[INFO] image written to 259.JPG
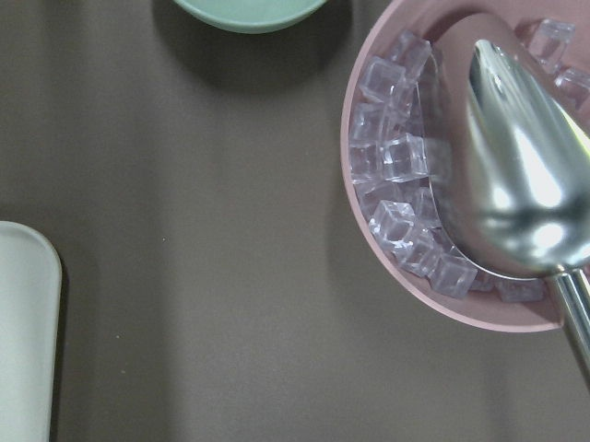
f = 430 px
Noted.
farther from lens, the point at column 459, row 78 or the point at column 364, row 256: The point at column 364, row 256
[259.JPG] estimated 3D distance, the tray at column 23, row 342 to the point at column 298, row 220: 206 mm
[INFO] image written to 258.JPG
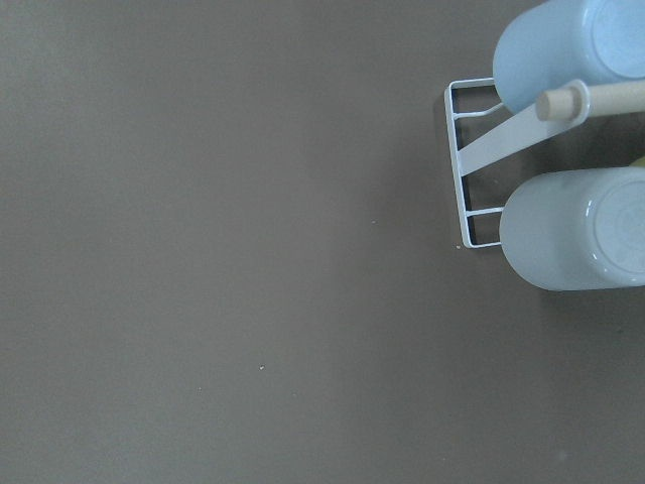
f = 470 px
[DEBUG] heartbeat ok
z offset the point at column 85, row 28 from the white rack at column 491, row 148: 69 mm
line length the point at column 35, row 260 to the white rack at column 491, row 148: 349 mm
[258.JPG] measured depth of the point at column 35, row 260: 369 mm
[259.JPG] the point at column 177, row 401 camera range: 304 mm
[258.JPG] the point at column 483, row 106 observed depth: 377 mm
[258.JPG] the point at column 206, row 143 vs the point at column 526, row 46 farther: The point at column 206, row 143
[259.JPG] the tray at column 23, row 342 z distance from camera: 291 mm
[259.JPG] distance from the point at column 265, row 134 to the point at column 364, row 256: 114 mm
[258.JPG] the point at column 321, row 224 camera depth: 374 mm
